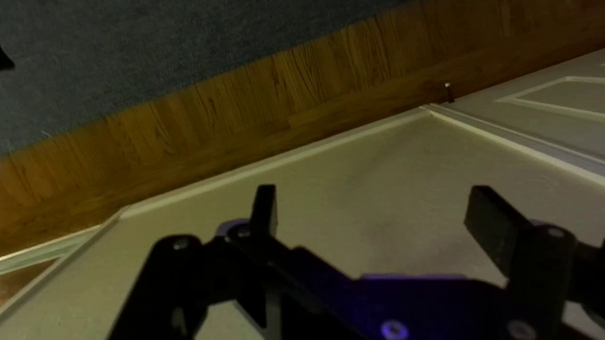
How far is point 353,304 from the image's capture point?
0.075 metres

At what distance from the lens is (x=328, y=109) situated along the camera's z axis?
1407 millimetres

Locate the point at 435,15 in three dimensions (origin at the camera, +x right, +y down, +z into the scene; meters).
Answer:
(0.491, -0.575, 1.310)

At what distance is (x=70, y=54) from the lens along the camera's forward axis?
1356 mm

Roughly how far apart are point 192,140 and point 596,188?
128.2 centimetres

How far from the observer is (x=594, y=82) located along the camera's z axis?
1.013 meters

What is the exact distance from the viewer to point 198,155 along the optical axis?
1.464 meters

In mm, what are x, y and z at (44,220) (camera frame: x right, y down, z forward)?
(-1121, 222, 1561)

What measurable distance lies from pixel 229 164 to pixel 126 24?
2.110 feet

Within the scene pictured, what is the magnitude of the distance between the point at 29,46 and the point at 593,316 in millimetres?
1744

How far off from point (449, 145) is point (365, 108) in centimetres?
51.5

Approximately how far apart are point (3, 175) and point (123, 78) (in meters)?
0.686

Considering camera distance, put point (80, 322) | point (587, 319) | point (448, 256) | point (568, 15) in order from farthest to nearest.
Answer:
point (568, 15)
point (80, 322)
point (448, 256)
point (587, 319)

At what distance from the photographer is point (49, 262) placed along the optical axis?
1532 mm

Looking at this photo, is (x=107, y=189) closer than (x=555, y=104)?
No

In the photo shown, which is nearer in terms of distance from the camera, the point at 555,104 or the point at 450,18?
the point at 555,104

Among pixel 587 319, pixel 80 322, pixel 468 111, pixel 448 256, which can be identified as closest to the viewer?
pixel 587 319

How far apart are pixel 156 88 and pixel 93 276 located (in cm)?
75.0

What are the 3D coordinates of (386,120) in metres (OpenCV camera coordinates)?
(0.320, -0.190, 1.352)

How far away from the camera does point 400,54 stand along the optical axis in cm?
134.9

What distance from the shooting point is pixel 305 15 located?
131.2cm

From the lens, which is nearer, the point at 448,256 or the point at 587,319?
the point at 587,319

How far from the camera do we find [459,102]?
1.315 meters
